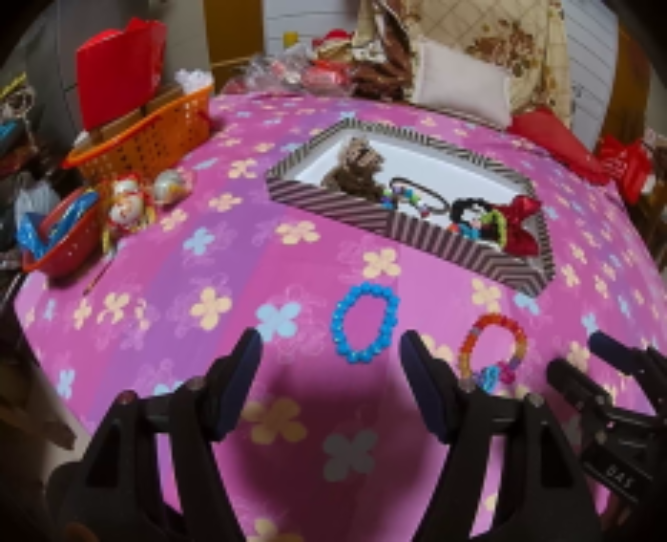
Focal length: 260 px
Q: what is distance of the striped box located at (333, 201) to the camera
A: The estimated depth of the striped box located at (333, 201) from the camera is 25.3 centimeters.
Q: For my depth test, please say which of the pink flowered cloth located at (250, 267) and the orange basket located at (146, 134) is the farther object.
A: Between the orange basket located at (146, 134) and the pink flowered cloth located at (250, 267), the one that lies farther from the camera is the orange basket.
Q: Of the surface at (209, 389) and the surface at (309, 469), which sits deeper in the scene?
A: Between the surface at (209, 389) and the surface at (309, 469), the more distant from the lens is the surface at (309, 469).
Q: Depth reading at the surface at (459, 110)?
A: The distance between the lens and the surface at (459, 110) is 70.2 centimeters.
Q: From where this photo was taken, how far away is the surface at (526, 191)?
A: The estimated depth of the surface at (526, 191) from the camera is 30.3 centimeters.
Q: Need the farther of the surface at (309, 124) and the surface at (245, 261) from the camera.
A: Of the surface at (309, 124) and the surface at (245, 261), the one with the larger depth is the surface at (309, 124).
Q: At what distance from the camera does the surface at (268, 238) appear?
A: In this image, the depth of the surface at (268, 238) is roughly 25.8 centimeters.
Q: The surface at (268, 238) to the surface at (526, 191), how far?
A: The direct distance between the surface at (268, 238) and the surface at (526, 191) works out to 38.8 centimeters.
